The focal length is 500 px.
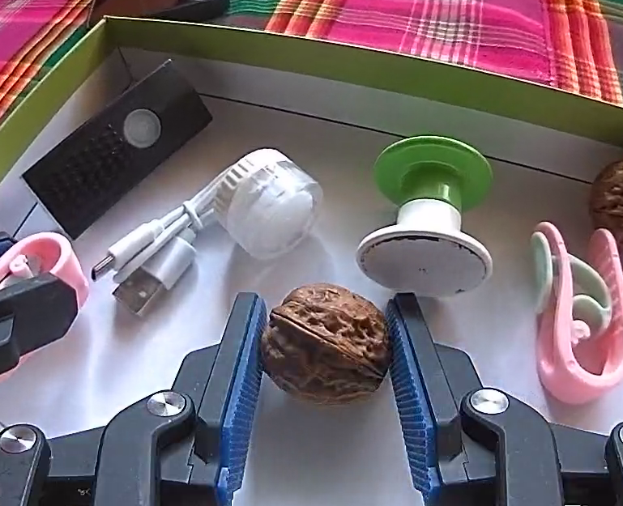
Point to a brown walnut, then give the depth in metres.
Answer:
(324, 340), 0.108 metres

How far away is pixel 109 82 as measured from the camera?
0.599 feet

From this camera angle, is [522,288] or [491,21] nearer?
[522,288]

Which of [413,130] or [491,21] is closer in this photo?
[413,130]

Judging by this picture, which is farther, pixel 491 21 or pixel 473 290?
pixel 491 21

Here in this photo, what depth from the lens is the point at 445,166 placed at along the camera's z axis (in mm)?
125

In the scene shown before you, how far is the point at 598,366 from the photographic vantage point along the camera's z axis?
11.0 centimetres

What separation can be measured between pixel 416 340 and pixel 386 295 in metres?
0.037

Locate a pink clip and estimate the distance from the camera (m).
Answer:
(45, 259), 0.130 m

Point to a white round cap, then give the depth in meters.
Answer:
(271, 206), 0.129 meters

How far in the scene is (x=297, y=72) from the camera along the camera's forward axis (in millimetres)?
157

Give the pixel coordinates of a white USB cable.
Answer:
(155, 263)

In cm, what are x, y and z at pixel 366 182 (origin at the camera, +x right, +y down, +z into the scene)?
(1.8, -2.2, 15.7)

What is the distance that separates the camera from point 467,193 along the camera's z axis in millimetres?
129

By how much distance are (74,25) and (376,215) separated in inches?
8.09

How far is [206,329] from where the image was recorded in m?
0.139

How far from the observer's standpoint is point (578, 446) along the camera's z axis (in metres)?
0.074

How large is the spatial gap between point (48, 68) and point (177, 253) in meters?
0.148

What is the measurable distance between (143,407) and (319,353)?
0.041 metres

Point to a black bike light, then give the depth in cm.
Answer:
(117, 158), 15.0 cm

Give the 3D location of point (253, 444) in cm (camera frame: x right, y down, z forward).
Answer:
(-1.5, 5.0, 12.2)

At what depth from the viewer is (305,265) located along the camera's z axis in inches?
5.73
